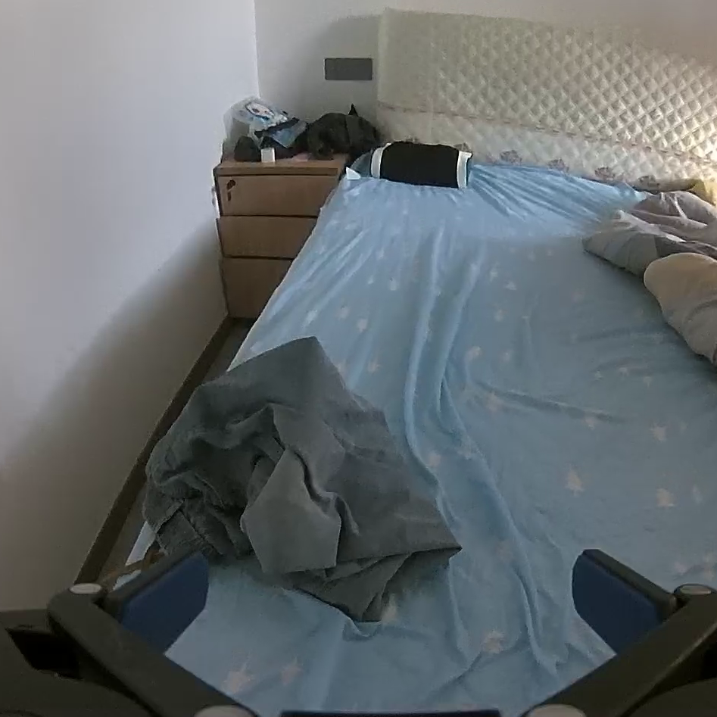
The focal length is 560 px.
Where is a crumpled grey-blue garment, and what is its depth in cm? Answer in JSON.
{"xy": [294, 479], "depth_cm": 51.1}
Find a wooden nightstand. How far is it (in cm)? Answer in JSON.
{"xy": [272, 222], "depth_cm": 154.3}
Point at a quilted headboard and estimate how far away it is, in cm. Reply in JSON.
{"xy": [605, 101], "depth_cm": 139.8}
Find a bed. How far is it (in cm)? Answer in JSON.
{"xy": [529, 373], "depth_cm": 84.2}
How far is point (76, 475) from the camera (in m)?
1.08
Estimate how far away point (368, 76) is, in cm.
154.1
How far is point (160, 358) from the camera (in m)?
1.38
